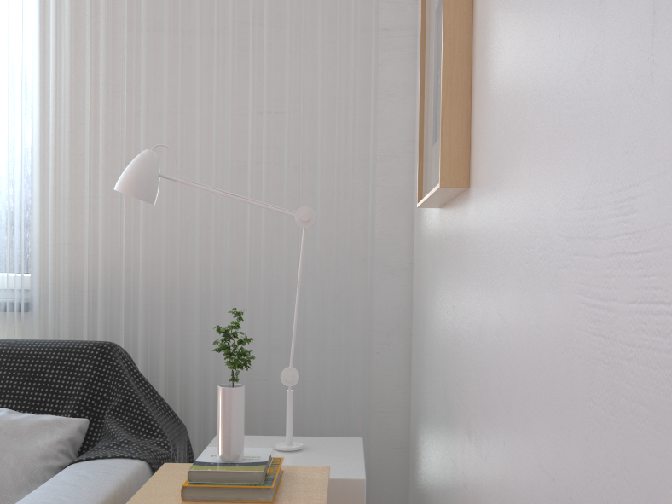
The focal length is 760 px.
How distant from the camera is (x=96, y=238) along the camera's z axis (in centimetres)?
231

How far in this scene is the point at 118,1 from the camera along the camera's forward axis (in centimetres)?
232

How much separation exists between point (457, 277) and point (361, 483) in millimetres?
548

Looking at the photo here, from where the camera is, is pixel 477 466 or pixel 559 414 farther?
pixel 477 466

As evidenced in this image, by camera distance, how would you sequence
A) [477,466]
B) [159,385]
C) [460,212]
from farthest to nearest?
[159,385]
[460,212]
[477,466]

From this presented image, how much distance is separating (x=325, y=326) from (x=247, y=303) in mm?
249

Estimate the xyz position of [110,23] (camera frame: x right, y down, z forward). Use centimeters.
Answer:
(-68, -69, 232)

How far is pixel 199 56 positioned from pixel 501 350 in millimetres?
1675

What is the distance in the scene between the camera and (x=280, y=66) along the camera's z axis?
7.58ft

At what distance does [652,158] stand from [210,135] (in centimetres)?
193

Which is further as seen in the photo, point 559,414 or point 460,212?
point 460,212

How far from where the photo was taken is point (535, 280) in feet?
2.63

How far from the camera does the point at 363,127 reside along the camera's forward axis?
2.30m

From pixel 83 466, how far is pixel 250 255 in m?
0.85

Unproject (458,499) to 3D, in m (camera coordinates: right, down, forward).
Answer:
(0.22, 0.44, 1.31)

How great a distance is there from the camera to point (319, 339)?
7.62 feet

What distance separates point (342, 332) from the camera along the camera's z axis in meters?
2.29

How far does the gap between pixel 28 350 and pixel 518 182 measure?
5.29ft

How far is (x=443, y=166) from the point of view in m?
1.27

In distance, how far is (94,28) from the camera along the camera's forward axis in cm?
232

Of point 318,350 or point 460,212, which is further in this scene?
point 318,350

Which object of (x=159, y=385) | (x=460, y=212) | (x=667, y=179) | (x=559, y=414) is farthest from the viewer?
(x=159, y=385)

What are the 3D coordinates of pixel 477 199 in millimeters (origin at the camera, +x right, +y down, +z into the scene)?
(222, -83, 1190)
